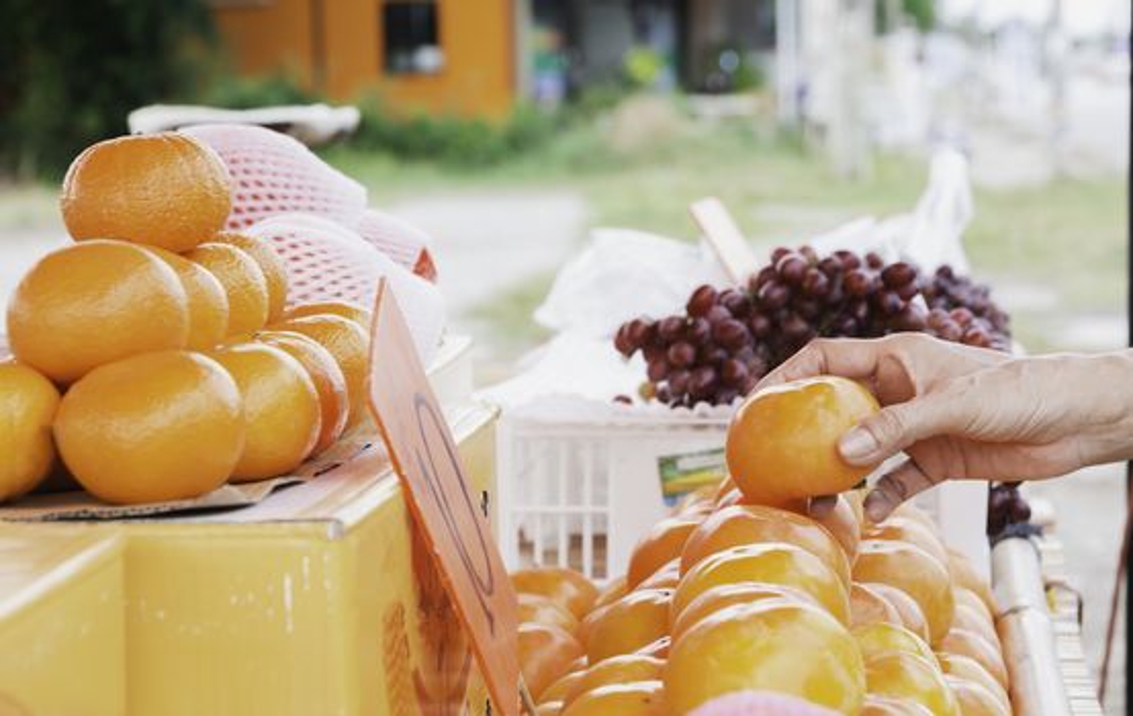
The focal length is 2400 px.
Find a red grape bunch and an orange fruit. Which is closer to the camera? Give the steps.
Red grape bunch: pixel (798, 316), depth ~ 175.3 cm
Orange fruit: pixel (152, 428), depth ~ 113.8 cm
Depths: 113.8 < 175.3
Closer to the camera: orange fruit
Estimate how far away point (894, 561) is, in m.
1.390
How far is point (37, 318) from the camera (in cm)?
116.9
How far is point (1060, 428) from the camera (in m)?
1.387
